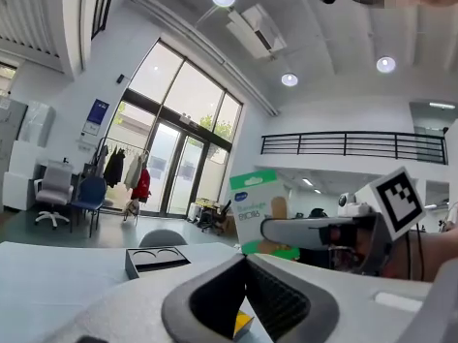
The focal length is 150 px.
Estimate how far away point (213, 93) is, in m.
4.33
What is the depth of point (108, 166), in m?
2.22
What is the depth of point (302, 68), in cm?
436.0
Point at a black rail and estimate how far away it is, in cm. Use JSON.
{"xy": [365, 143], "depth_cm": 362.2}
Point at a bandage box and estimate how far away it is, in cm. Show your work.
Position in the image: (258, 194)
Edge pixels: (235, 224), (287, 212)
Size in the image = sqrt((287 - 235)^2 + (224 - 212)^2) = 53 px
Real size ≈ 7.1 cm
Distance from the camera = focal length * real size / size in the image = 150 * 7.1 / 53 = 20.1 cm
